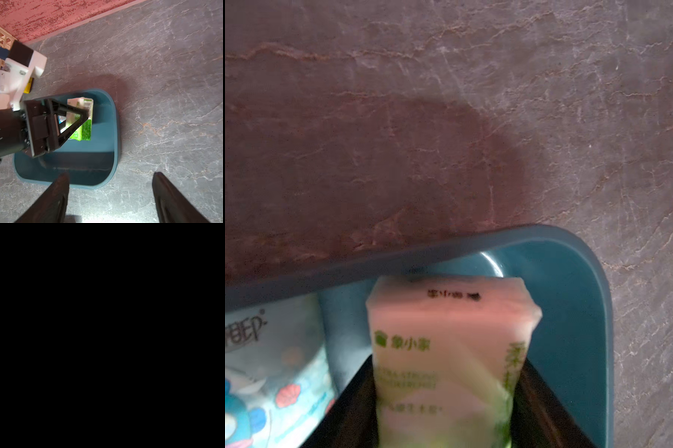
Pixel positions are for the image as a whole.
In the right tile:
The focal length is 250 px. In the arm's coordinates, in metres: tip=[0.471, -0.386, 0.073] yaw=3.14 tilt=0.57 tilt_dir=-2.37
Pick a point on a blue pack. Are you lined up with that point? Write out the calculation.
Blue pack: pixel (245, 367)
Spot straight below the gripper: (445, 364)
Error right in the picture ≈ -0.067 m
Error up in the picture ≈ 0.004 m
Picture right, in the arm's axes = (cos(yaw), sin(yaw)) = (cos(3.14), sin(3.14)) = (-1.000, 0.002)
Picture up, in the arm's axes = (-sin(yaw), cos(yaw)) = (-0.002, -1.000)
Move = error right × picture right + error up × picture up = -0.067 × (-1.000, 0.002) + 0.004 × (-0.002, -1.000) = (0.067, -0.004) m
New position = tip + move = (0.471, -0.386) + (0.067, -0.004) = (0.538, -0.390) m
Distance to move = √(0.067² + (-0.004)²) = 0.067 m
Lined up (within 0.02 m)? 0.067 ≥ 0.02, so no
